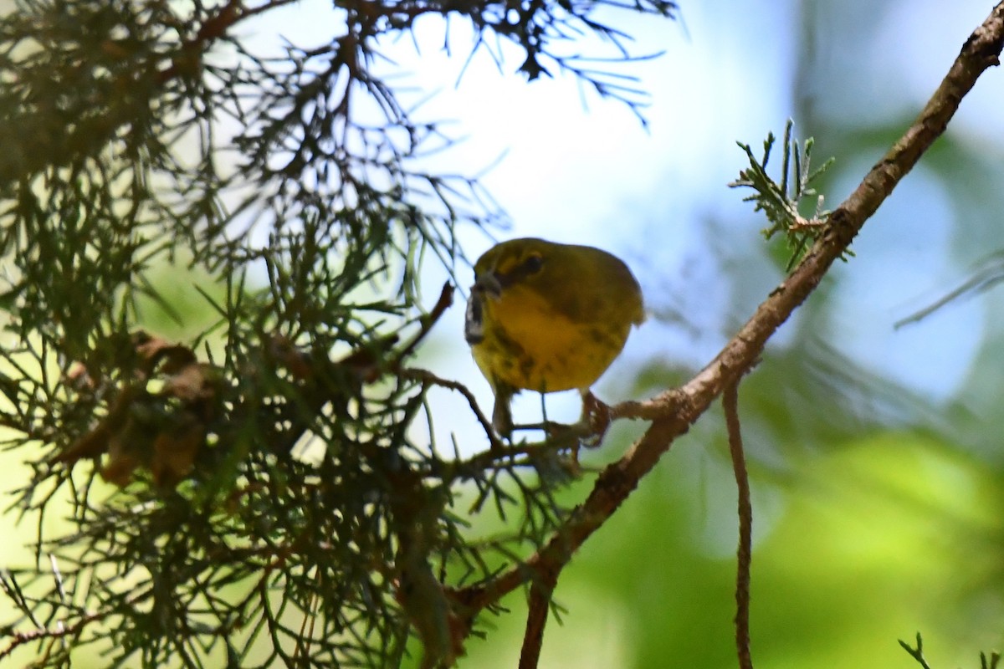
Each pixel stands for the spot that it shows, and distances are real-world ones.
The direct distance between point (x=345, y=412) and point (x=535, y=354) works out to 13 centimetres.
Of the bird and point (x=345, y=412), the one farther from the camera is the bird.
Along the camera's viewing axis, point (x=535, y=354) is 46 centimetres out.
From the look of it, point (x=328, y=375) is 34 centimetres from the camera.
